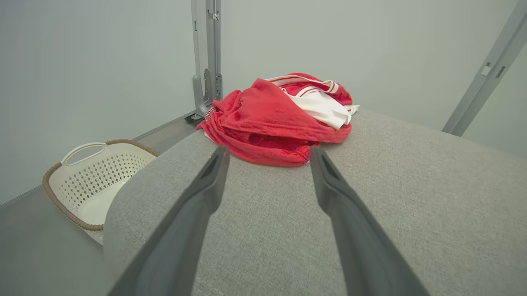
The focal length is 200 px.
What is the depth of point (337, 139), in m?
0.299
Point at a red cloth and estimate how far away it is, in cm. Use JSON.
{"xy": [257, 122], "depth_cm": 26.5}
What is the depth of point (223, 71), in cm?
88.0
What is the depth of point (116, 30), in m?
0.553
